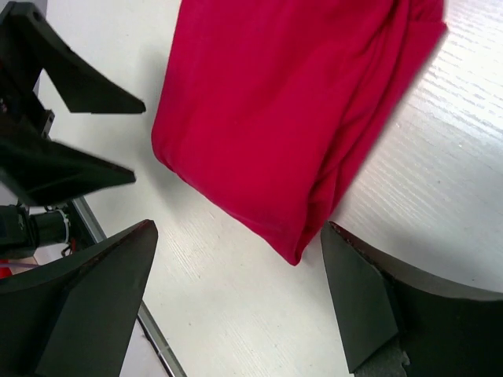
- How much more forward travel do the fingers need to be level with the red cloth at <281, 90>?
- 11.2 cm
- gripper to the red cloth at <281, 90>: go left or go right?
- Right
